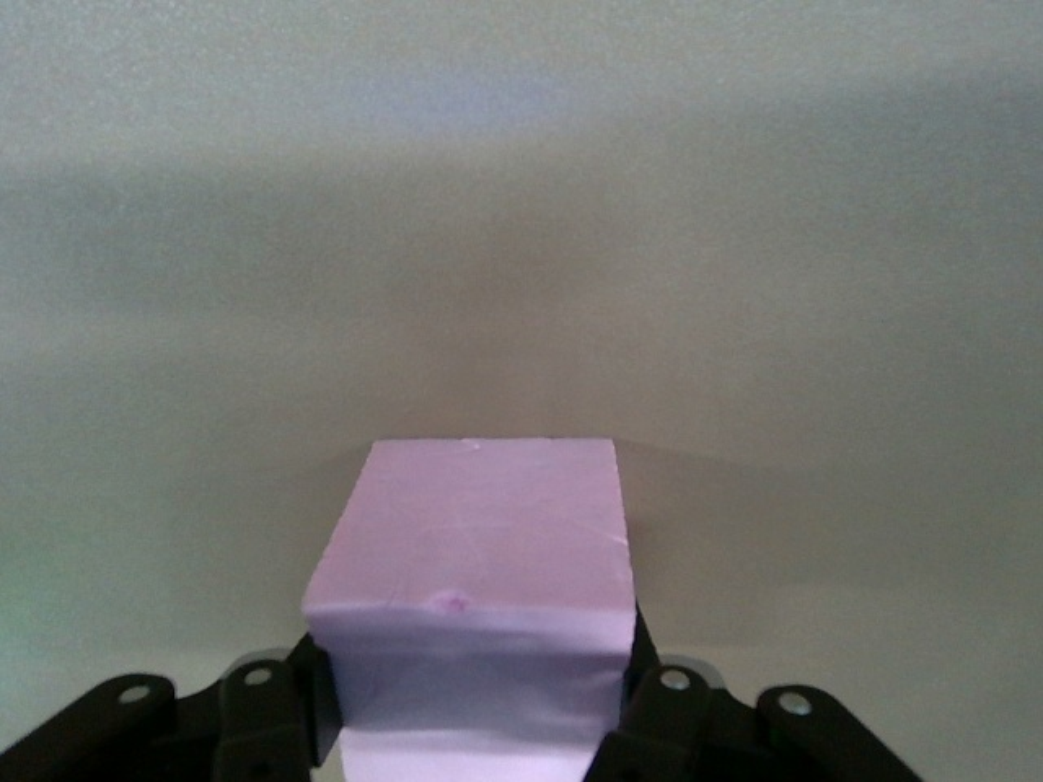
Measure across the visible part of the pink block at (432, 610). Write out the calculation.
True size ≈ 6.0 cm
Endpoints: (305, 610), (634, 610)
Size in the image = 634 - 305 = 329 px
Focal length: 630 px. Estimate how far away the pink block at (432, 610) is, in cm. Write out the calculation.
Depth = focal length · true size / size in the image = 630 · 6.0 / 329 = 11.5 cm
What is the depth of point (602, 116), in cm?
12.4
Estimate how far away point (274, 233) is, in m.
0.139
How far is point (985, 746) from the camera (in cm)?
21.0
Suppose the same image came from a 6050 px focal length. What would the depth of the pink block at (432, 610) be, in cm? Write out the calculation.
Depth = focal length · true size / size in the image = 6050 · 6.0 / 329 = 110.3 cm
